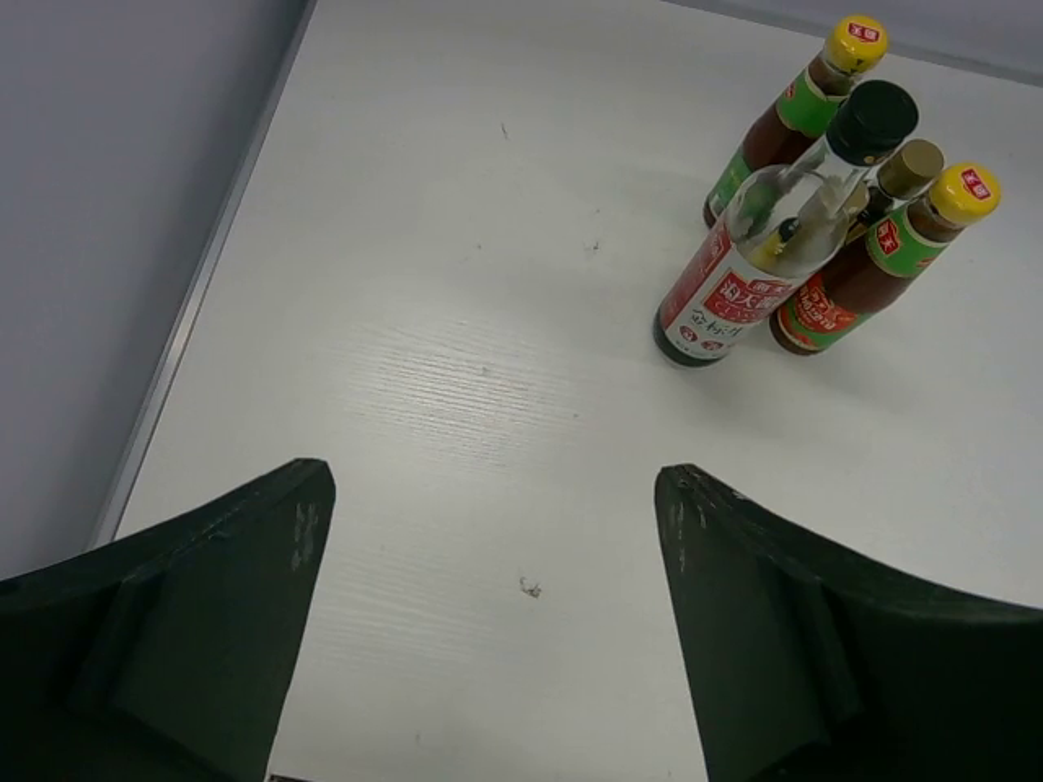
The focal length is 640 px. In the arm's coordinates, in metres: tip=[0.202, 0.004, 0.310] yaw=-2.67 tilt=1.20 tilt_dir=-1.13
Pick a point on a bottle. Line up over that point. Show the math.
Bottle: at (779, 228)
Spot straight below the gripper: (467, 562)
Offset right in the picture ~ 0.155 m
Offset up in the picture ~ 0.158 m
Picture right, in the arm's axes = (cos(yaw), sin(yaw)) = (cos(-2.67), sin(-2.67)) = (-0.891, -0.454)
Picture up, in the arm's axes = (-sin(yaw), cos(yaw)) = (0.454, -0.891)
Move = offset right * picture right + offset up * picture up = 0.155 * (-0.891, -0.454) + 0.158 * (0.454, -0.891) = (-0.066, -0.211) m
Goal = tip + move = (0.202, 0.004) + (-0.066, -0.211) = (0.136, -0.207) m
Length of the move = sqrt((-0.066)**2 + (-0.211)**2) = 0.221 m
Already lined up (within 0.02 m)? 0.221 >= 0.02, so no
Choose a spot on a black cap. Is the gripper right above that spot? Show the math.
Black cap: at (874, 121)
Spot straight below the gripper: (467, 562)
Offset right in the picture ~ 0.160 m
Offset up in the picture ~ 0.163 m
Picture right, in the arm's axes = (cos(yaw), sin(yaw)) = (cos(-2.67), sin(-2.67)) = (-0.891, -0.454)
Picture up, in the arm's axes = (-sin(yaw), cos(yaw)) = (0.454, -0.891)
Move = offset right * picture right + offset up * picture up = 0.160 * (-0.891, -0.454) + 0.163 * (0.454, -0.891) = (-0.069, -0.218) m
Goal = tip + move = (0.202, 0.004) + (-0.069, -0.218) = (0.133, -0.214) m
Length of the move = sqrt((-0.069)**2 + (-0.218)**2) = 0.229 m
Lined up (within 0.02 m)? 0.229 >= 0.02, so no
